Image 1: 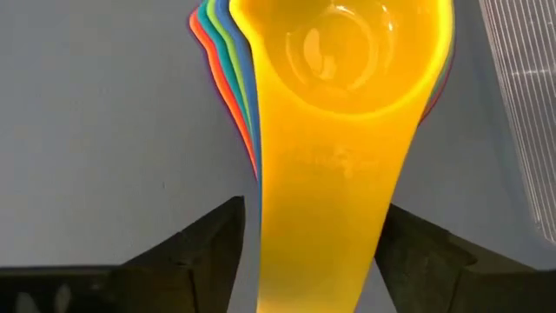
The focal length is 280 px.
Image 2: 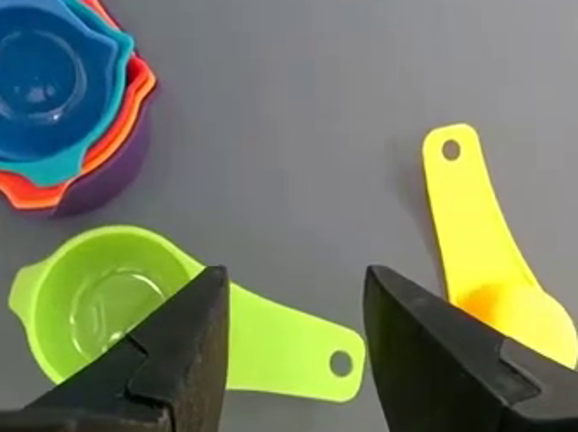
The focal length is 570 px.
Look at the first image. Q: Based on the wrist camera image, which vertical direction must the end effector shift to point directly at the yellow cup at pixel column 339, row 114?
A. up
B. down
A
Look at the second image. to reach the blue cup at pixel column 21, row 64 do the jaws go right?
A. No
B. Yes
A
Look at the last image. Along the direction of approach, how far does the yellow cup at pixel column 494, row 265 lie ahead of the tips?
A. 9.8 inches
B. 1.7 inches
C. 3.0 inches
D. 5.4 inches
D
